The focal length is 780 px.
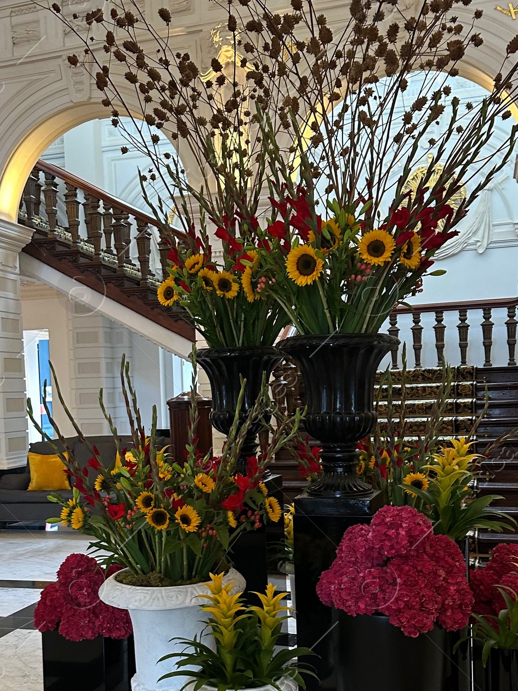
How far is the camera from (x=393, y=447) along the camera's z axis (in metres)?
2.10

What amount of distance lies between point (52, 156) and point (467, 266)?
6695 millimetres

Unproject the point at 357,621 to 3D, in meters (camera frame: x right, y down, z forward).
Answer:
(0.21, 0.59, 1.62)

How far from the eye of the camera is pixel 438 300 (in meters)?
10.6

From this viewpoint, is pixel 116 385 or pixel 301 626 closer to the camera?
pixel 301 626

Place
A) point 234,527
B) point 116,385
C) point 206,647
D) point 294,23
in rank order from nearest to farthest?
point 294,23
point 206,647
point 234,527
point 116,385

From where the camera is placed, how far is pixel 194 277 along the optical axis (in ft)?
7.00

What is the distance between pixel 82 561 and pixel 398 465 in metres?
0.99

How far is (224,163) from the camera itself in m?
1.89

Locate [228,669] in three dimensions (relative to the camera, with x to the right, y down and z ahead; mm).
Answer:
(-68, 725, 1681)

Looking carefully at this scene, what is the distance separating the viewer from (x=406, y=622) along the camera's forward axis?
155cm

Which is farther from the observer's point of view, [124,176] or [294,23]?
[124,176]

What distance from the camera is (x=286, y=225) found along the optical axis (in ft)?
5.96

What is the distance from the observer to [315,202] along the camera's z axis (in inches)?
72.0

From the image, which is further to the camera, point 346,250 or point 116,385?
point 116,385

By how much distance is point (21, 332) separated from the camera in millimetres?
7774

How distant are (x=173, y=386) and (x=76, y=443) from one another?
3.17m

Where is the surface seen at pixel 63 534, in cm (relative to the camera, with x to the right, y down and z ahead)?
(-177, 171, 690)

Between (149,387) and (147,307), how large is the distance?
8.89ft

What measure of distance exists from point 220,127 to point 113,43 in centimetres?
28

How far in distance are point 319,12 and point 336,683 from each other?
5.94 m

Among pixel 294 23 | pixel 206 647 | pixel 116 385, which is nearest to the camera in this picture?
pixel 294 23

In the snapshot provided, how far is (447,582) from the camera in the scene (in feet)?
5.30
